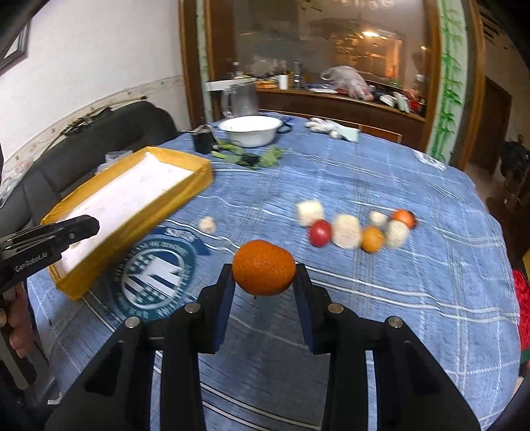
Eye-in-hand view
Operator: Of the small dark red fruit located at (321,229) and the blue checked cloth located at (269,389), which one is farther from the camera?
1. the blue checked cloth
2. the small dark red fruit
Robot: 2
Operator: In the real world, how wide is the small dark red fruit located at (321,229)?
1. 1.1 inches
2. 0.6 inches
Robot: 1
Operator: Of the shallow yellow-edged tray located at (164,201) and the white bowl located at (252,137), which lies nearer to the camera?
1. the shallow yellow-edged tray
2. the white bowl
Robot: 1
